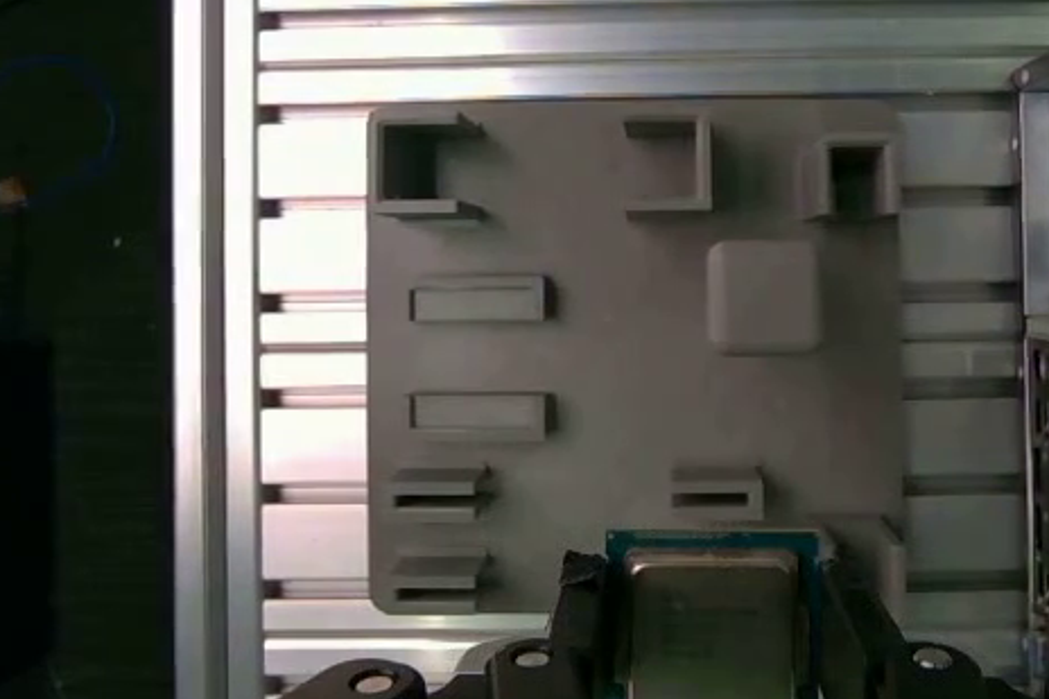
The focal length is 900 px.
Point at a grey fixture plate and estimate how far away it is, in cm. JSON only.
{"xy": [620, 369], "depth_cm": 36.5}
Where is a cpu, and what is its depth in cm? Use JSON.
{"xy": [708, 645], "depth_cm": 14.8}
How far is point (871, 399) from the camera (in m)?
0.36
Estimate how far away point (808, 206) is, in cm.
34.8
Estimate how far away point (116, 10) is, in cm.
125.1
